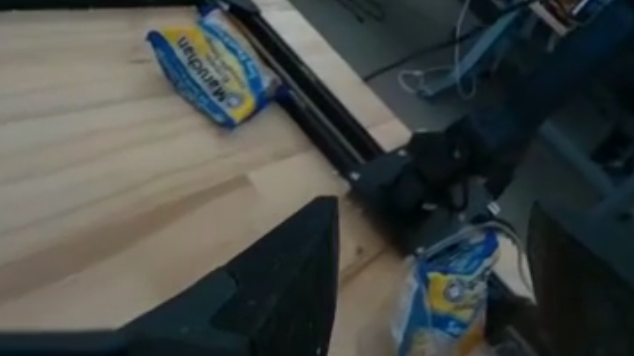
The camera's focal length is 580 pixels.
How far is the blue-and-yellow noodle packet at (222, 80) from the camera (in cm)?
59.5
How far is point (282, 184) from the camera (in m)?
0.597
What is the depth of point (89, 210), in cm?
44.6
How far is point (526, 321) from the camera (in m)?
0.593
